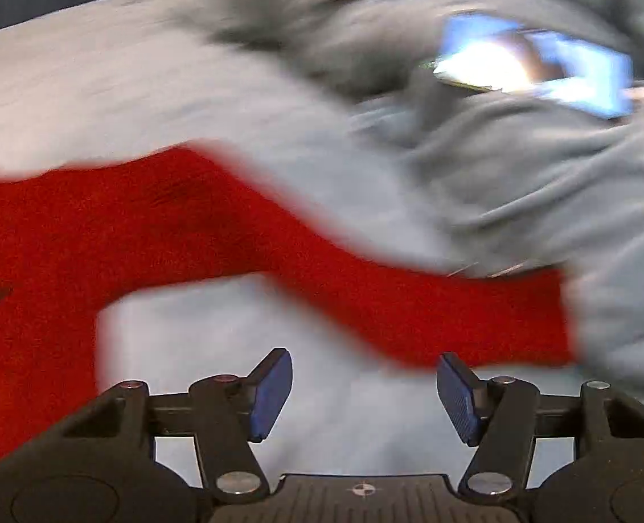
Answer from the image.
Q1. Taking depth into account, what's the distance between point <461, 342> and the crumpled grey-blue blanket at <569, 151> (centimeters)? Tell me briefly.
A1. 16.4 cm or so.

Q2. how far apart point <91, 139> and point <512, 69>
Answer in centimeters. Tell me briefly.
A2. 44.7 cm

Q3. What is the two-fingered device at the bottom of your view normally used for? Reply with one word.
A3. Grasping

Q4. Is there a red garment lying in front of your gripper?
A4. Yes, there is.

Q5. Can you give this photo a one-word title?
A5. Laundry

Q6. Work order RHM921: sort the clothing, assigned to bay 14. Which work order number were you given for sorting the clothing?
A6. The work order number is RHM921.

